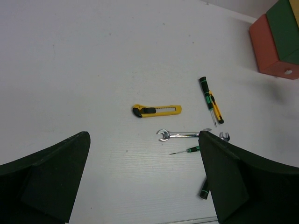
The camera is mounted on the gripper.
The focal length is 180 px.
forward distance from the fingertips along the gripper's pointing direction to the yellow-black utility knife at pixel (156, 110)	204 mm
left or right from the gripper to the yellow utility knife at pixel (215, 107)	Right
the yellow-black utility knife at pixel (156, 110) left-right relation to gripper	Right
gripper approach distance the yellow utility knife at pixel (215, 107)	253 mm
